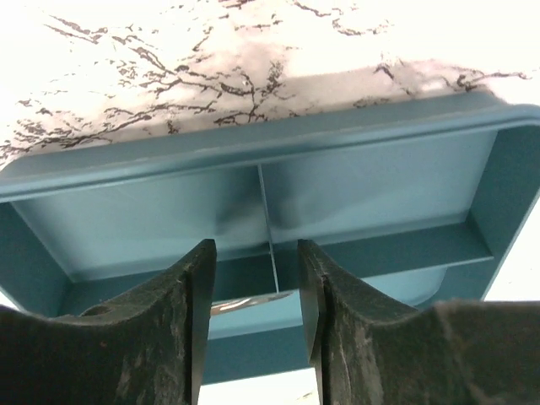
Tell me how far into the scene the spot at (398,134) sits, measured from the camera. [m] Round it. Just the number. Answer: 0.10
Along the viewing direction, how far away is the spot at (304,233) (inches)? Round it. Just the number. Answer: 7
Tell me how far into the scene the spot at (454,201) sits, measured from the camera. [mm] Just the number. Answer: 163
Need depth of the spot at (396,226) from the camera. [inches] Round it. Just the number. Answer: 7
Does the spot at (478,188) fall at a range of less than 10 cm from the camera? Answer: no
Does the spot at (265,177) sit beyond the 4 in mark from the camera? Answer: yes
